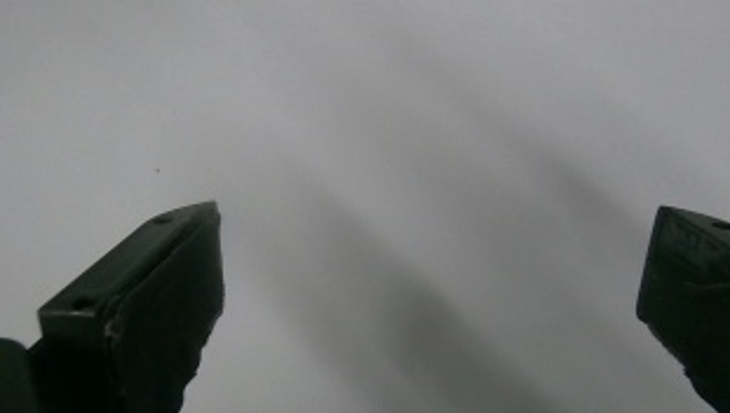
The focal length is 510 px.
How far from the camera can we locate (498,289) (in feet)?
0.519

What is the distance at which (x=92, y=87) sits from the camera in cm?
19.0

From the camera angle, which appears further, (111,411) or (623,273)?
(623,273)

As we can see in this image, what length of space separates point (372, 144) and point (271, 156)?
0.114ft

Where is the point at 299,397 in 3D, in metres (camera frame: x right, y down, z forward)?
(-0.020, 0.058, 0.155)

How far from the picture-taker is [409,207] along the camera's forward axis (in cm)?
16.8

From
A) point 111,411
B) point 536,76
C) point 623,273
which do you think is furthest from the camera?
point 536,76

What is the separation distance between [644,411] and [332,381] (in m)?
0.092

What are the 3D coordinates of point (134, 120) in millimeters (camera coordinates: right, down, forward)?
(-82, -31, 185)

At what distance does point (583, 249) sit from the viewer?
0.522ft

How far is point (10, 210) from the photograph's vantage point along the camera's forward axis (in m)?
0.179

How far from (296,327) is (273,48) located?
0.330 feet

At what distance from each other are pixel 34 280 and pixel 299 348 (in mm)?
93

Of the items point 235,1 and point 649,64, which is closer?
point 649,64

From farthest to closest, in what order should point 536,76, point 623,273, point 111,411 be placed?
point 536,76 → point 623,273 → point 111,411

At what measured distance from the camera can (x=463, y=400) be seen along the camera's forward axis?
15.1cm

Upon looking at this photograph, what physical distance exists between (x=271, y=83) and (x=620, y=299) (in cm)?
13.7

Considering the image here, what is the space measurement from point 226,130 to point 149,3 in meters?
0.065

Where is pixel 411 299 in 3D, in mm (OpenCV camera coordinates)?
(15, 29, 160)

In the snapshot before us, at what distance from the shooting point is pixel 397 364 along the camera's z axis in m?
0.155

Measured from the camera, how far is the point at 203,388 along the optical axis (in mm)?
158

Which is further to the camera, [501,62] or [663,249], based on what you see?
[501,62]

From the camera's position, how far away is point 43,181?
181 mm
